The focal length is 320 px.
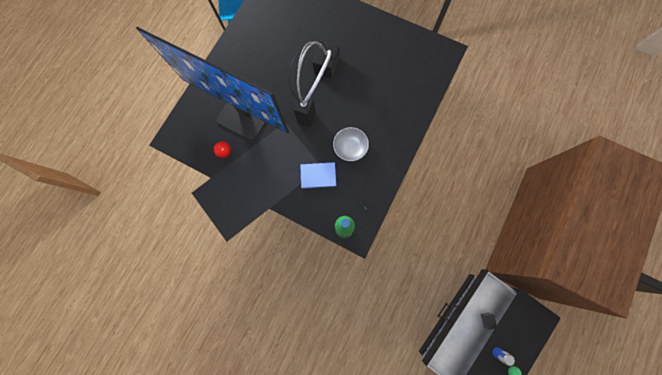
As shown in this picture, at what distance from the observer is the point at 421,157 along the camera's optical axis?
7.848 ft

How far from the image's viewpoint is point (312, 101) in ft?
4.499

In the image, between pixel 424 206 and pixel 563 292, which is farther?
pixel 424 206

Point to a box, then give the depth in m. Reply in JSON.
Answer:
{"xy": [318, 175], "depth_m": 1.430}

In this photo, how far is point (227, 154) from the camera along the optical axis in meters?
1.446

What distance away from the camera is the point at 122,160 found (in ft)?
8.046

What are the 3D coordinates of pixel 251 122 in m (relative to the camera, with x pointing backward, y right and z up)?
(-1.507, -0.377, 0.310)

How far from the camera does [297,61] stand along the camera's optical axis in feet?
5.176

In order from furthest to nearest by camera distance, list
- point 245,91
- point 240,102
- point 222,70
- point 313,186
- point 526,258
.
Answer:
point 526,258 > point 313,186 > point 240,102 > point 245,91 > point 222,70

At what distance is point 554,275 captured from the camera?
1549 mm

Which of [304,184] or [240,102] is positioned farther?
[304,184]

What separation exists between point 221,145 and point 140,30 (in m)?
0.511

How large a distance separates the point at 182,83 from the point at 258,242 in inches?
56.77

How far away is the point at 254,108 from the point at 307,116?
22.9cm

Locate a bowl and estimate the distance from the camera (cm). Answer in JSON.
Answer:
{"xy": [350, 144], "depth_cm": 147.7}

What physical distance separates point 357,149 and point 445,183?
1147 millimetres

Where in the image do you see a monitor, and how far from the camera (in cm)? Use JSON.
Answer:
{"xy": [223, 90], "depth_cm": 125.3}

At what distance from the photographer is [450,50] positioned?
1567 millimetres

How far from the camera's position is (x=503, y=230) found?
2.219 metres

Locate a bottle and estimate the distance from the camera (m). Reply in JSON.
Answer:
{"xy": [345, 225], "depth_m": 1.105}

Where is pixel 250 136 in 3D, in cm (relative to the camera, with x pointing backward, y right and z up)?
(-149.2, -38.1, 24.1)
